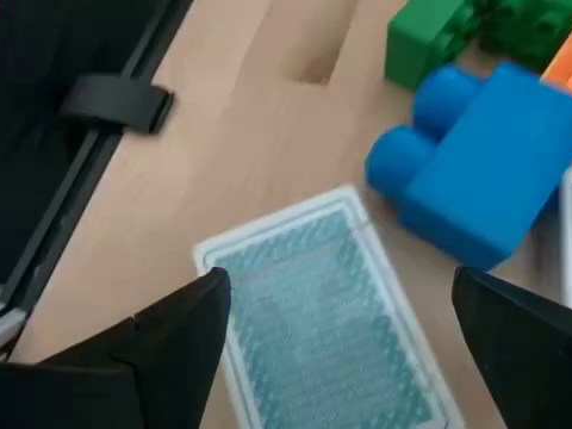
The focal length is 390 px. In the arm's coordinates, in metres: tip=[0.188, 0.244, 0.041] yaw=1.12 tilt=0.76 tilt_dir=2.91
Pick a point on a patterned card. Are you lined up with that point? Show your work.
Patterned card: pixel (319, 303)
Where the gripper would land if lowered vertically: (354, 305)
Error right in the picture ≈ -0.014 m
Error up in the picture ≈ 0.001 m
Picture right, in the arm's axes = (cos(yaw), sin(yaw)) = (cos(1.12), sin(1.12)) = (0.436, 0.900)
Picture up, in the arm's axes = (-sin(yaw), cos(yaw)) = (-0.900, 0.436)
Move = error right · picture right + error up · picture up = -0.014 · (0.436, 0.900) + 0.001 · (-0.900, 0.436) = (-0.007, -0.012) m
Goal = tip + move = (0.188, 0.244) + (-0.007, -0.012) = (0.181, 0.232) m
Length of the move = √((-0.007)² + (-0.012)²) = 0.014 m
Lined up (within 0.02 m)? 0.014 < 0.02, so yes
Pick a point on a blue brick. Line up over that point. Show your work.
Blue brick: pixel (486, 161)
Where the gripper would land if lowered vertically: (354, 305)
Error right in the picture ≈ 0.048 m
Error up in the picture ≈ 0.042 m
Picture right, in the arm's axes = (cos(yaw), sin(yaw)) = (cos(1.12), sin(1.12)) = (0.436, 0.900)
Picture up, in the arm's axes = (-sin(yaw), cos(yaw)) = (-0.900, 0.436)
Move = error right · picture right + error up · picture up = 0.048 · (0.436, 0.900) + 0.042 · (-0.900, 0.436) = (-0.017, 0.062) m
Goal = tip + move = (0.188, 0.244) + (-0.017, 0.062) = (0.171, 0.306) m
Length of the move = √((-0.017)² + 0.062²) = 0.064 m
Lined up to begin with (within 0.02 m)? 0.064 ≥ 0.02, so no
